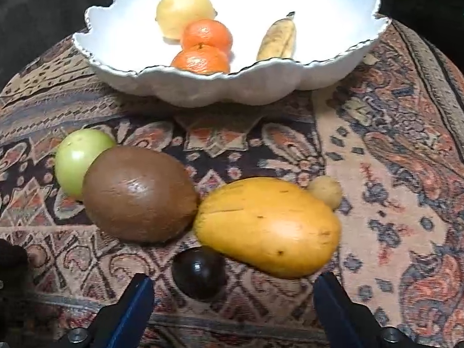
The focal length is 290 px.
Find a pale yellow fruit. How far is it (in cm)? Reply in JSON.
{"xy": [182, 12], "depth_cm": 23.5}
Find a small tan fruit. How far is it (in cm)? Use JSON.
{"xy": [326, 191], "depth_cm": 15.7}
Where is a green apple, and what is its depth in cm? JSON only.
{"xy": [80, 159], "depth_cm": 15.6}
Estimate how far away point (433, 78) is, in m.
0.233
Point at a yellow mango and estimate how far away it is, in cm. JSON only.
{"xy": [269, 227], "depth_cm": 13.1}
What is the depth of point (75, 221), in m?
0.173
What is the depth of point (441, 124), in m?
0.199
